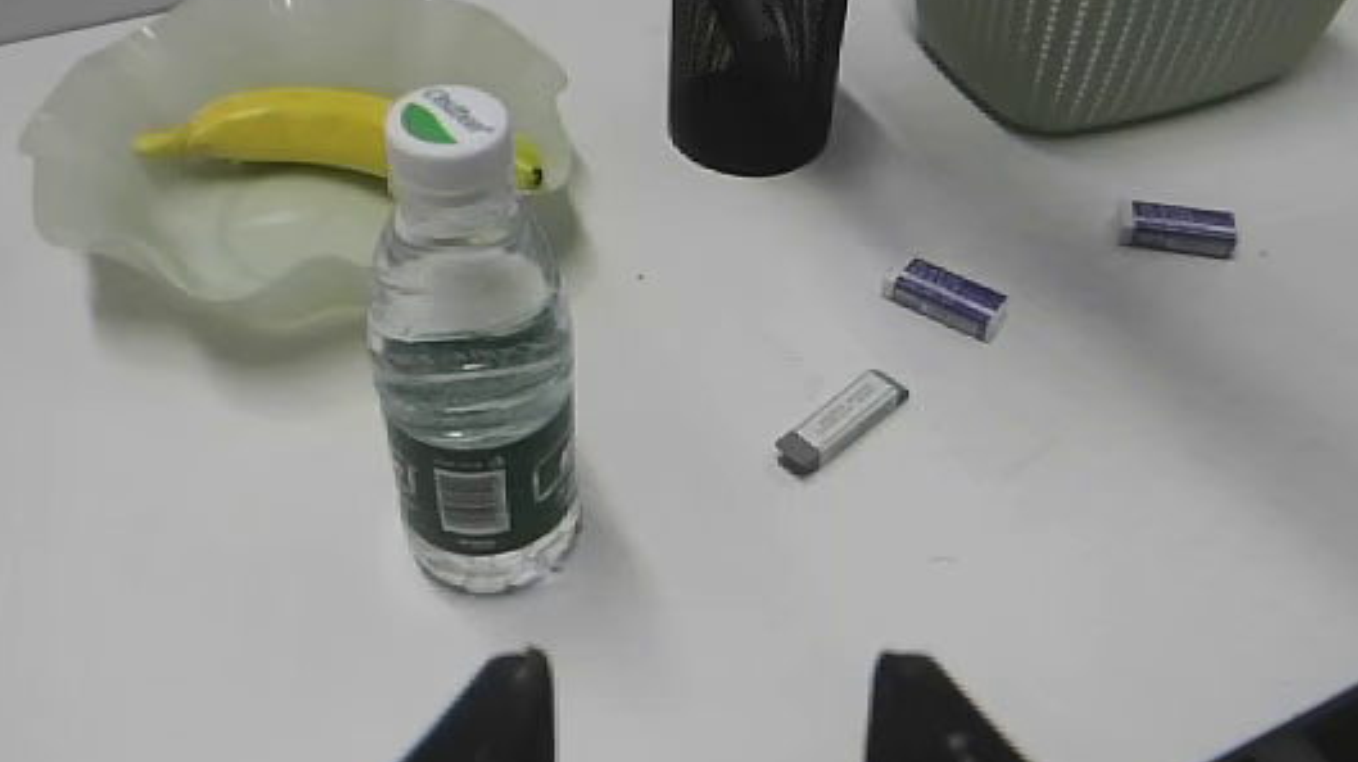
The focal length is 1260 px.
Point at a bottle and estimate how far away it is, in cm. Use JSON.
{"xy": [471, 363], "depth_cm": 33.8}
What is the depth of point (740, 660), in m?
0.406
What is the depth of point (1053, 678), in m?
0.406
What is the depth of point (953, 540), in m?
0.443
